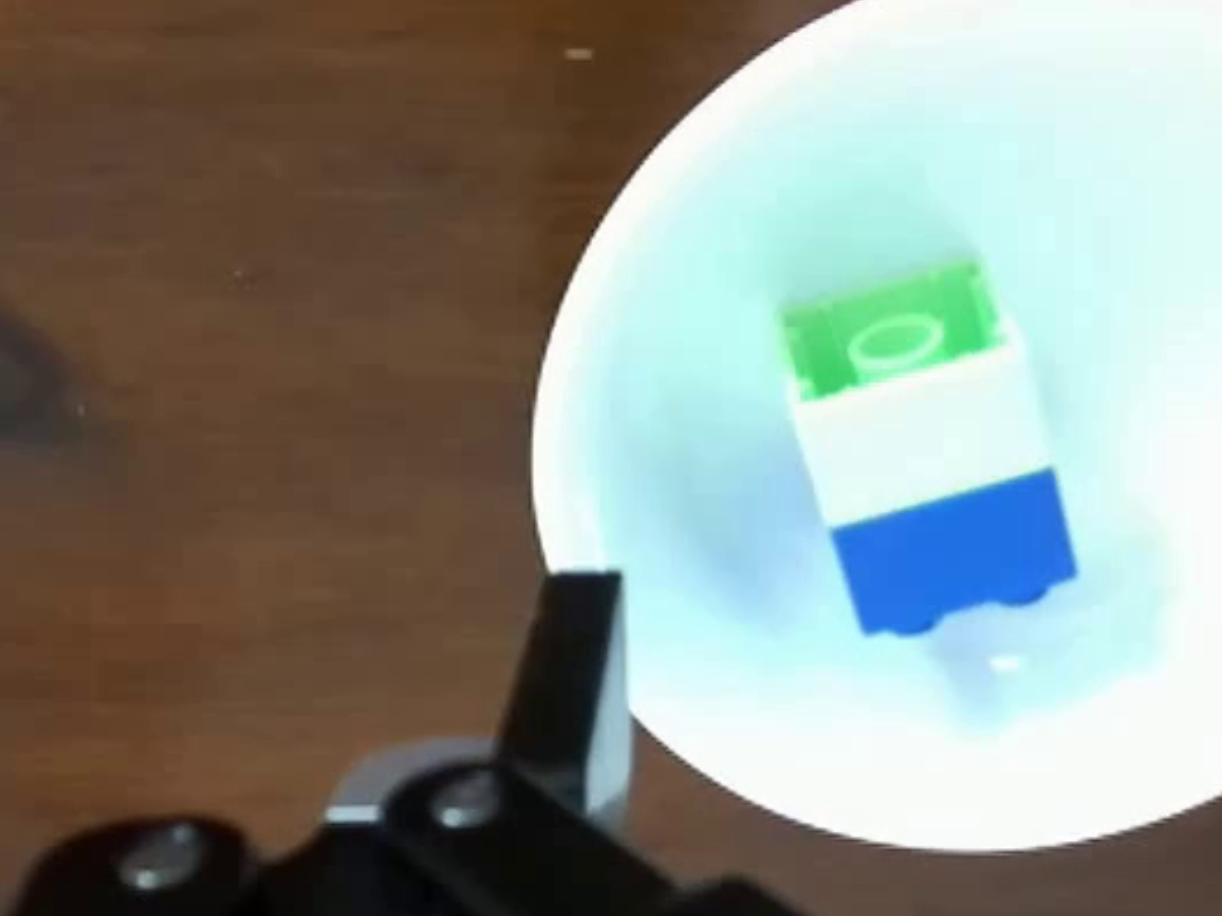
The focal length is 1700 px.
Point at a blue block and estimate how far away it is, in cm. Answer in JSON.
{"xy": [970, 550], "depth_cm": 23.0}
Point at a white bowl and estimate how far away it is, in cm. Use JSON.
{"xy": [1114, 114], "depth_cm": 22.6}
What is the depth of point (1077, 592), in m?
0.264
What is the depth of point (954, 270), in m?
0.240
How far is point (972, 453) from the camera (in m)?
0.225
